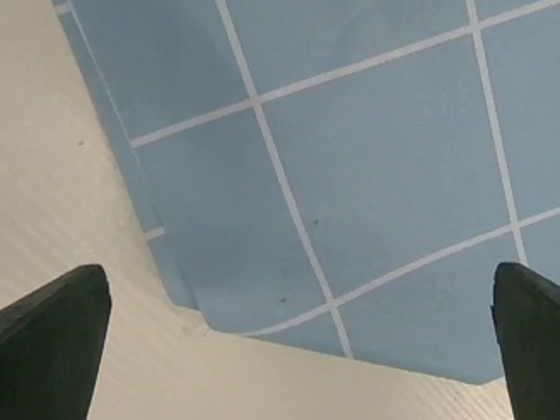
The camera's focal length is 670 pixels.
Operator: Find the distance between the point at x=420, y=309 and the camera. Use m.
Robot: 0.274 meters
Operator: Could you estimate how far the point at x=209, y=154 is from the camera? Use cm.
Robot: 24.0 centimeters
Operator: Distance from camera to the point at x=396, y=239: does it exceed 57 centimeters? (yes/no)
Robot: No
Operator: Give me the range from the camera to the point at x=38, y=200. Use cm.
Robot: 24.2 centimeters
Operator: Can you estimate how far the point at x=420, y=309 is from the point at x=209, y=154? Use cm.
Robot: 10.9 centimeters
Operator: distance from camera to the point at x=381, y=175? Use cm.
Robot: 24.8 centimeters
